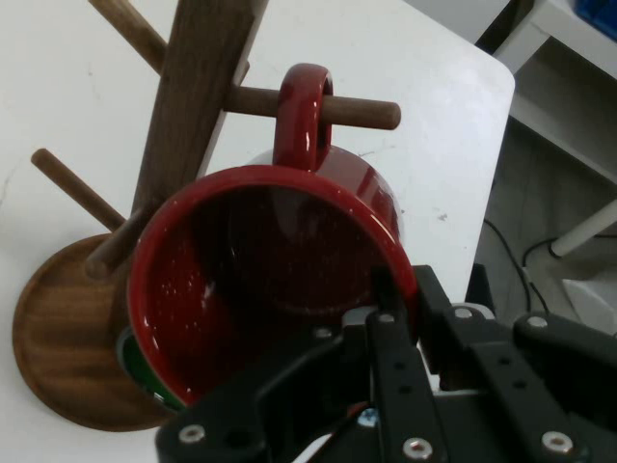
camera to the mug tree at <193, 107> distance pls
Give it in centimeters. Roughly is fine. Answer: The depth is 21 centimeters.
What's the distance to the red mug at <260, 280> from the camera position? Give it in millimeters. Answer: That's 249 millimeters.
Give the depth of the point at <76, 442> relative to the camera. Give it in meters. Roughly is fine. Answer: It's 0.37 meters away.
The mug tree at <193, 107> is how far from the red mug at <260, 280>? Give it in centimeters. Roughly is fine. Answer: About 8 centimeters apart.
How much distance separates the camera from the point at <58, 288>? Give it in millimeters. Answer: 391 millimeters, roughly.
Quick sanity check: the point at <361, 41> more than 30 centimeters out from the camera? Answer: Yes.
